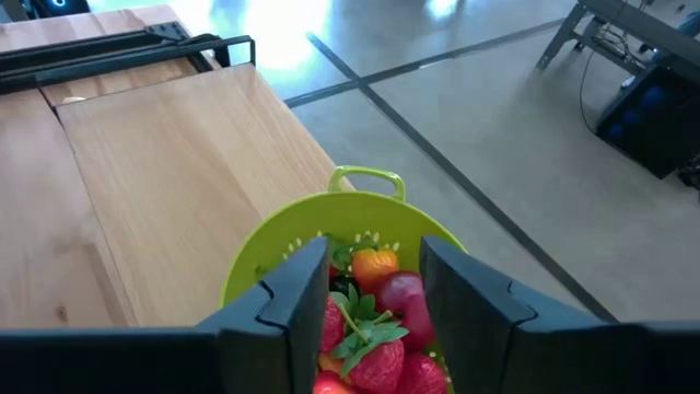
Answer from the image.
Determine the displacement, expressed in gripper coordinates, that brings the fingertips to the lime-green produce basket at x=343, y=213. left by 0.5 inches, down by 1.6 inches and forward by 5.0 inches
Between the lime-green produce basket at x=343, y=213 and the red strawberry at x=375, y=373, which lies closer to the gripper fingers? red strawberry
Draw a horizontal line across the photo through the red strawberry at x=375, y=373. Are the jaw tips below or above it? above
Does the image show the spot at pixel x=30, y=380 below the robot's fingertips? yes
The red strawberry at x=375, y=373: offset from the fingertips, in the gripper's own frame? right by 0.2 inches, down by 3.3 inches and forward by 1.3 inches
